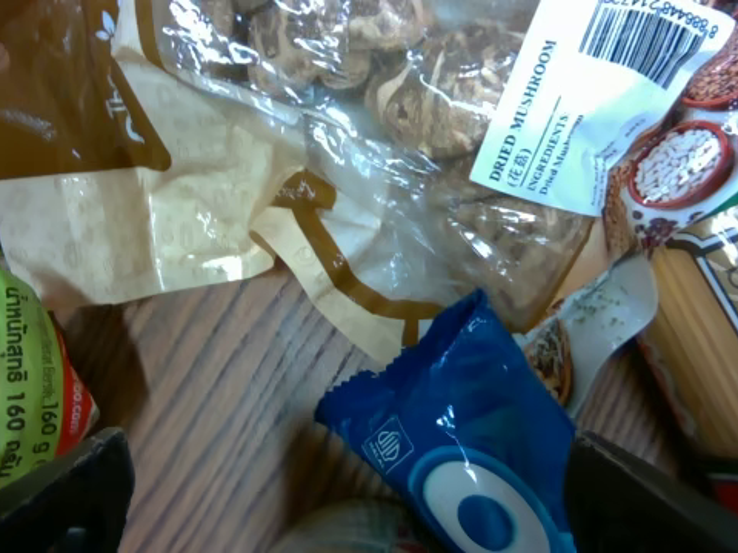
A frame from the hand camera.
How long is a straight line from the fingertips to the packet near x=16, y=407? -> ~9.3 centimeters
